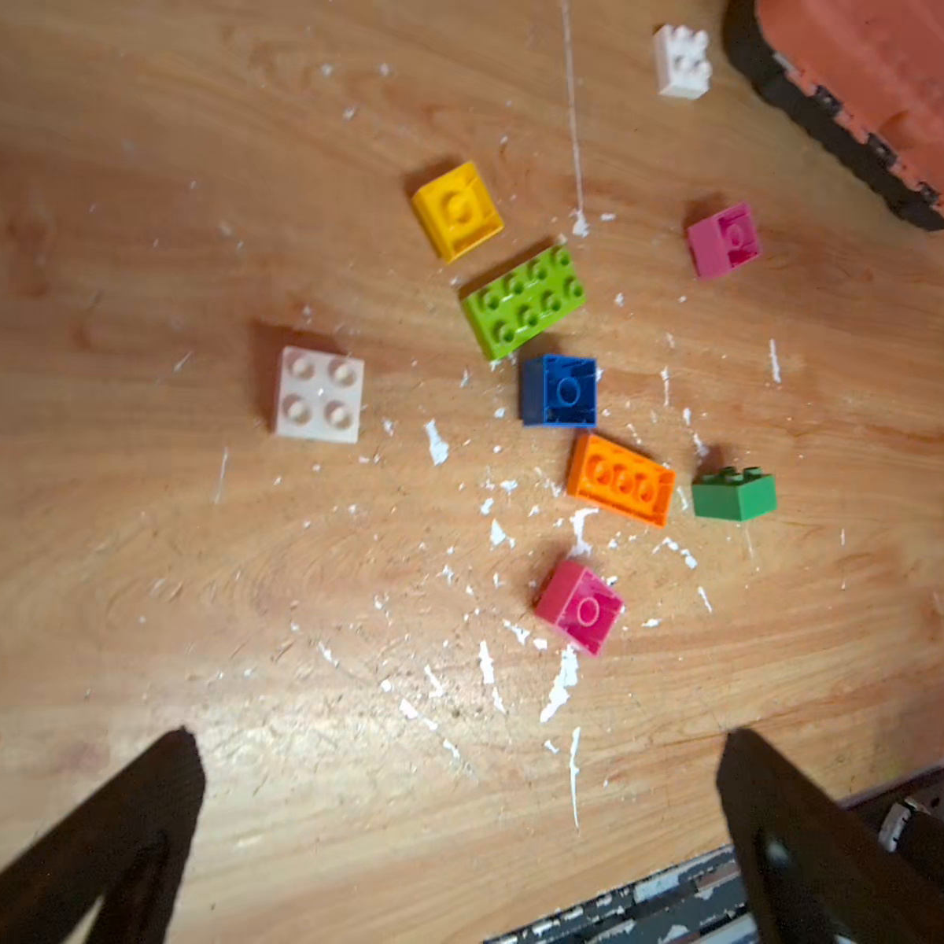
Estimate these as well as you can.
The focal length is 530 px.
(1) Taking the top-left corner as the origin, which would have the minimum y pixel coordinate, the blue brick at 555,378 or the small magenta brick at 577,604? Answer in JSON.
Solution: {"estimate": "the blue brick"}
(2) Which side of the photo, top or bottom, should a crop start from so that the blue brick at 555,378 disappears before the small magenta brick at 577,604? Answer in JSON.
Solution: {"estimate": "top"}
